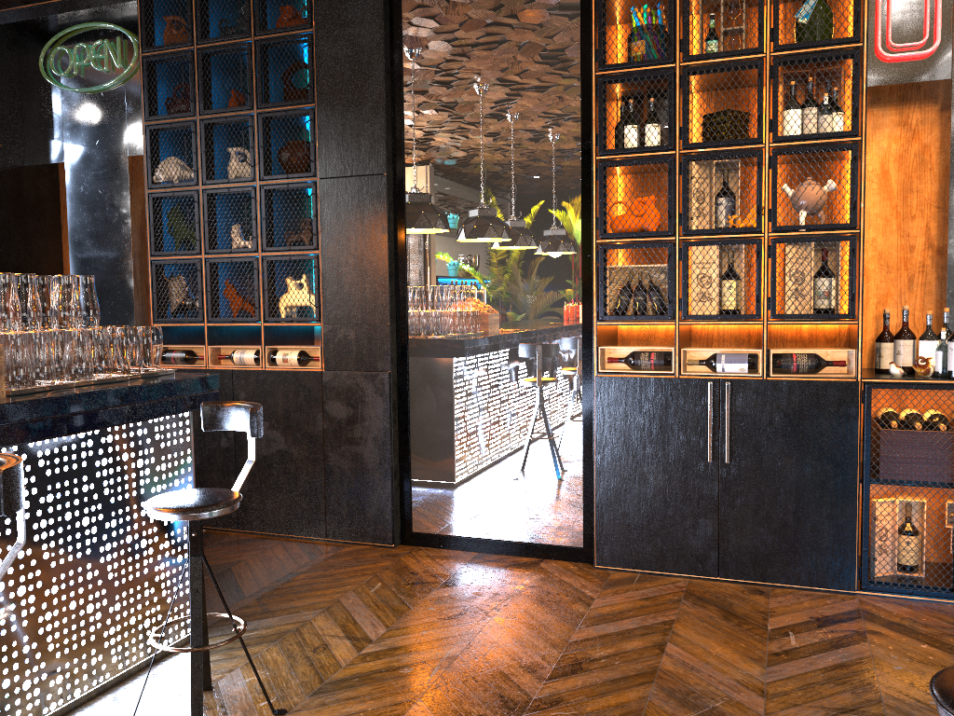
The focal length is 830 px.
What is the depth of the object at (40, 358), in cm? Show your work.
Opposite edges: (42, 330), (47, 384)
Actual size ~ 19.7 cm
Size in pixels = sqrt((47 - 42)**2 + (384 - 330)**2) = 54 px
Depth = focal length * actual size / size in pixels = 830 * 19.7 / 54 = 302.8 cm
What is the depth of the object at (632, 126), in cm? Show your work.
Opposite edges: (631, 97), (631, 148)
Actual size ~ 27.0 cm
Size in pixels = 148 - 97 = 51 px
Depth = focal length * actual size / size in pixels = 830 * 27.0 / 51 = 439.4 cm
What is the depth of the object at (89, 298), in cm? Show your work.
Opposite edges: (86, 275), (91, 327)
Actual size ~ 20.9 cm
Size in pixels = sqrt((91 - 86)**2 + (327 - 275)**2) = 52 px
Depth = focal length * actual size / size in pixels = 830 * 20.9 / 52 = 333.6 cm
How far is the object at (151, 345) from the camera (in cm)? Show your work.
Opposite edges: (149, 325), (152, 370)
Actual size ~ 19.3 cm
Size in pixels = sqrt((152 - 149)**2 + (370 - 325)**2) = 45 px
Depth = focal length * actual size / size in pixels = 830 * 19.3 / 45 = 356.0 cm
